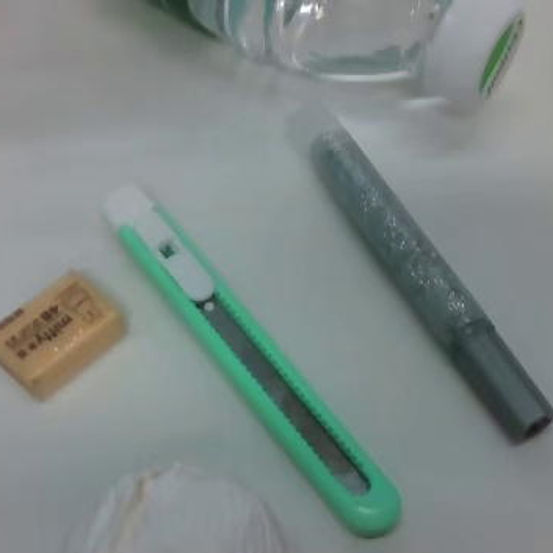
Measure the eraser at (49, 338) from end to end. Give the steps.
Physical size ≈ 3.3 cm
Opposite edges: (8, 371), (105, 296)
Size in the image = √((105 − 8)² + (371 − 296)²) = 123 px
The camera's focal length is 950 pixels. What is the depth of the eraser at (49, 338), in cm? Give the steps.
Depth = focal length × physical size / size in the image = 950 × 3.3 / 123 = 25.5 cm
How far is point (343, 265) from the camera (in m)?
0.282
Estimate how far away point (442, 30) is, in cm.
27.8
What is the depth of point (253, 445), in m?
0.252
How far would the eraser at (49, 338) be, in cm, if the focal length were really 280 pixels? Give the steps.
Depth = focal length × physical size / size in the image = 280 × 3.3 / 123 = 7.5 cm
